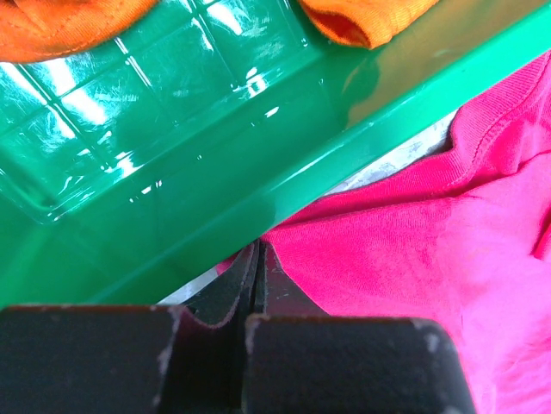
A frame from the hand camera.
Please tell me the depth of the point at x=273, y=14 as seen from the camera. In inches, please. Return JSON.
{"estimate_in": 4}

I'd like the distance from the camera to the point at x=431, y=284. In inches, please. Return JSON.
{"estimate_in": 8}

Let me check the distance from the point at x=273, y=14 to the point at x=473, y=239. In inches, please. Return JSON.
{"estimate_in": 6}

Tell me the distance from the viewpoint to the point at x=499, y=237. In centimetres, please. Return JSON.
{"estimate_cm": 20}

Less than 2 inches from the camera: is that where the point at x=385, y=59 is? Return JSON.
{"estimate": false}

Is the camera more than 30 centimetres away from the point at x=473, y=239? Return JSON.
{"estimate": false}

